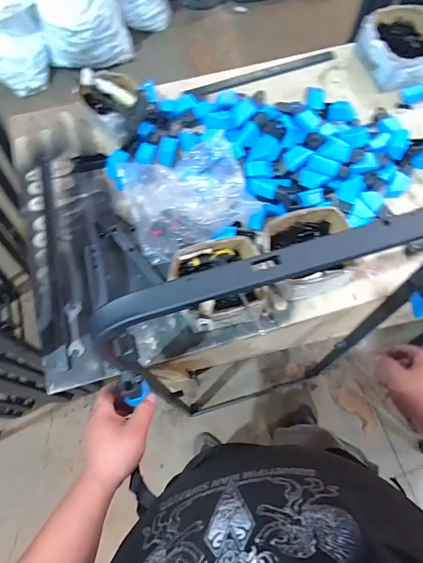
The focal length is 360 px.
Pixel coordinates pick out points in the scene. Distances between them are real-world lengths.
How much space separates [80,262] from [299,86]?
2.136 feet

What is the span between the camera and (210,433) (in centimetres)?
128.6

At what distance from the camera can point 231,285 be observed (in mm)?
361

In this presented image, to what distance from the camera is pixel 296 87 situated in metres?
0.861

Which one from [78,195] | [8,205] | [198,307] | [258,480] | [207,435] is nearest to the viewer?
[258,480]

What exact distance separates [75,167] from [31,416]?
1.039 meters

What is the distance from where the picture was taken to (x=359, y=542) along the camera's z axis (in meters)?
0.236

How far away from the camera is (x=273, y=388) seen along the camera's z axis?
1318 mm

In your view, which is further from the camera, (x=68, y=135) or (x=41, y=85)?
(x=41, y=85)

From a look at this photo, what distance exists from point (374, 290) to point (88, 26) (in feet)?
5.673

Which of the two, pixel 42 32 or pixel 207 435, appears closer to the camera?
pixel 207 435

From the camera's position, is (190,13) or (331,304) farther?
(190,13)

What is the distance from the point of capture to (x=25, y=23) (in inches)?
68.92

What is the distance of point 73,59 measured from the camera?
6.202 feet

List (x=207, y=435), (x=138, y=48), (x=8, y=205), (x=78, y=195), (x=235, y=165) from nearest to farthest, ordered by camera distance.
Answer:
(x=235, y=165) < (x=78, y=195) < (x=8, y=205) < (x=207, y=435) < (x=138, y=48)

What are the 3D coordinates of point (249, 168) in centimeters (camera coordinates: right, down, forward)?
(7.4, -22.2, 71.2)

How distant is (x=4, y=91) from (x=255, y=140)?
168.6cm

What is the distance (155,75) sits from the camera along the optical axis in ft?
6.943

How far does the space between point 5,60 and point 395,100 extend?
5.860 ft

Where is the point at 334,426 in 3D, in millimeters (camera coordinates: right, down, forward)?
(460, 543, 1353)

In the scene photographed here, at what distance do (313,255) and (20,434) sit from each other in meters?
1.460

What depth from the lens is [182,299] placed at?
0.365 m

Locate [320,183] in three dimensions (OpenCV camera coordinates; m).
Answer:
(0.213, -0.193, 0.711)
